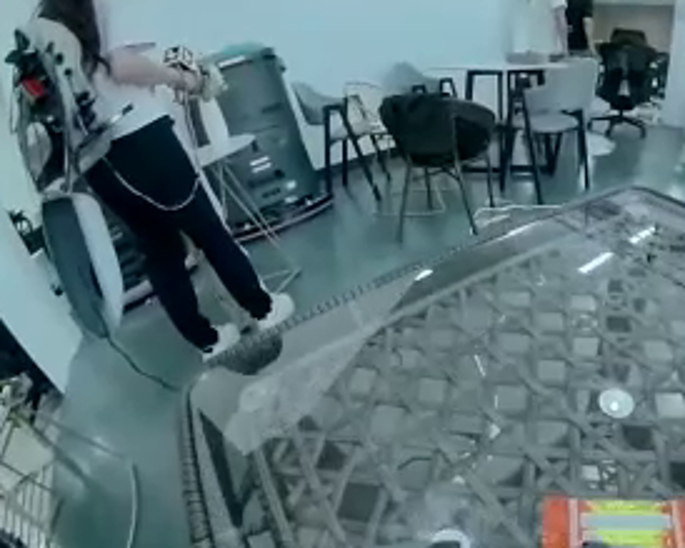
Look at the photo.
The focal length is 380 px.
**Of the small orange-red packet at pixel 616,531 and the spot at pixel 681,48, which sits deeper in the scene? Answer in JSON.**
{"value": "spot at pixel 681,48"}

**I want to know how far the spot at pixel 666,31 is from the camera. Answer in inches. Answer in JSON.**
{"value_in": 121.1}

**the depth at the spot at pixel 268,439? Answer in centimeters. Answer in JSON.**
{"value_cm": 27.9}

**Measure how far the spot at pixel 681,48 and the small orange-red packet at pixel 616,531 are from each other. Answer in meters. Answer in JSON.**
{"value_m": 5.158}

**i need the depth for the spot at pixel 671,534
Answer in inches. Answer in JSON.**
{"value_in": 4.2}

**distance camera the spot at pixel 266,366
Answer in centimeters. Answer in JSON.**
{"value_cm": 34.2}

